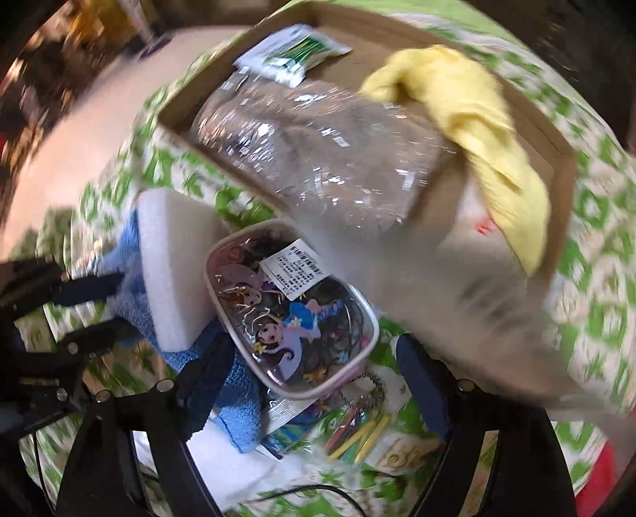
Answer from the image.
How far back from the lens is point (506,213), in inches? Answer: 3.7 in
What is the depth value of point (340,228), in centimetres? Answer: 12.5 cm
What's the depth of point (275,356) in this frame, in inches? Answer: 3.8 in
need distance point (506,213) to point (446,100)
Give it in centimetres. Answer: 6.8 cm
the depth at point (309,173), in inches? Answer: 5.1 in
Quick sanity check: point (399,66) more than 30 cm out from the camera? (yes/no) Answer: No
